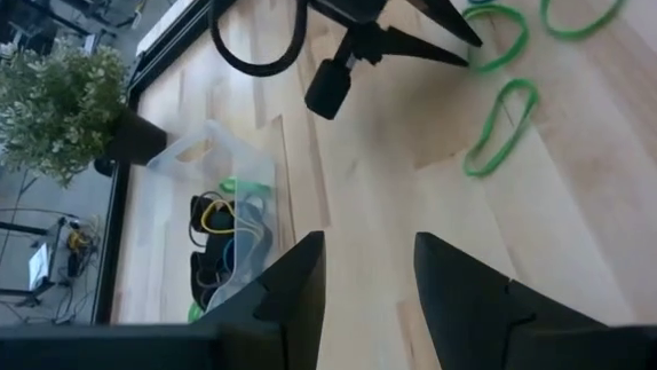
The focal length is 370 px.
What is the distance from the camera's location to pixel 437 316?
3.43 inches

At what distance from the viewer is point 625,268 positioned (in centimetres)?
19.3

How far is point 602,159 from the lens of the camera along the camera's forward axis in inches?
8.42

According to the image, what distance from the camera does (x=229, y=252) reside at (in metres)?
0.37

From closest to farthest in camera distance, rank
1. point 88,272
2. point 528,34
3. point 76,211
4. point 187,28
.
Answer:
point 528,34 → point 187,28 → point 88,272 → point 76,211

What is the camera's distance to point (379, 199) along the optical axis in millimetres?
306

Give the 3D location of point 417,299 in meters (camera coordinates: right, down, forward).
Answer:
(0.063, 0.081, 0.260)

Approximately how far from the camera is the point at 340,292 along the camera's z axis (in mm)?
303

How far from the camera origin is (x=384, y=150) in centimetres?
31.9

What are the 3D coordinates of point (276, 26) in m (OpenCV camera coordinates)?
(-0.069, -0.209, 0.489)

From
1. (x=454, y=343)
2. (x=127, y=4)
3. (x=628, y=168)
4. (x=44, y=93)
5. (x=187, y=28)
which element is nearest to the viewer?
(x=454, y=343)

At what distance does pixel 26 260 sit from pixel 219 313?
4184 mm

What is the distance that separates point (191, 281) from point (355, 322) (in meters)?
0.19

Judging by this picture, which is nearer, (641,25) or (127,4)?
(641,25)

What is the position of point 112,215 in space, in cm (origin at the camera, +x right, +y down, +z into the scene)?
(-34.9, 5.0, 60.5)

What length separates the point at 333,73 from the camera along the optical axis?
27.0 cm

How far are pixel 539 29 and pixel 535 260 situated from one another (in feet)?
0.55

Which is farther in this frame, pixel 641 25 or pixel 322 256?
pixel 641 25

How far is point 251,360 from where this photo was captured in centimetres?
4.4

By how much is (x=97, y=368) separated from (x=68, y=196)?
13.423ft

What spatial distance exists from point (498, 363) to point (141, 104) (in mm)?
783

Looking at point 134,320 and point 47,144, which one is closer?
point 47,144

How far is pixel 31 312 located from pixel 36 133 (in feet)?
11.34
